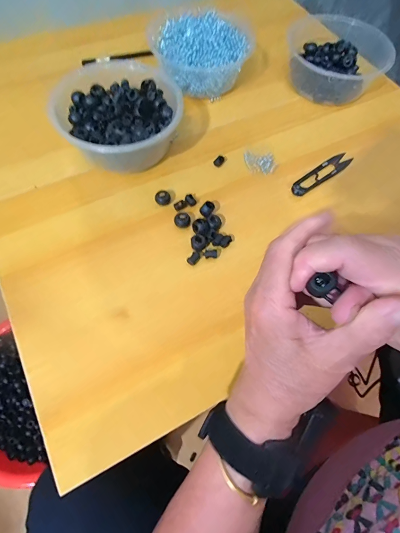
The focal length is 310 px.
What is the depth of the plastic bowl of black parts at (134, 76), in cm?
37.0
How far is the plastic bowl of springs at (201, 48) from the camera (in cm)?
43.3
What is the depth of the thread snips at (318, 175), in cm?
37.8
